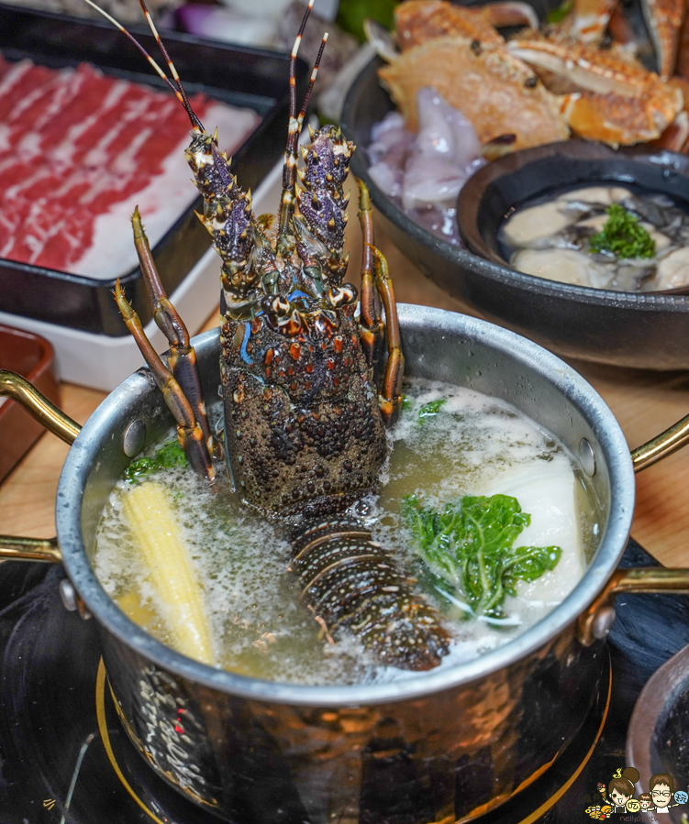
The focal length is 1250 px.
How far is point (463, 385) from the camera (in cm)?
48.7
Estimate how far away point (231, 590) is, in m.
0.431
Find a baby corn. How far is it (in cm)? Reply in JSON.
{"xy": [169, 569], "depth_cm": 43.1}
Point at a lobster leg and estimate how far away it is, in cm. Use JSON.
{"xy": [173, 334], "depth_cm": 44.1}
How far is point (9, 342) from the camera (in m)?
0.574
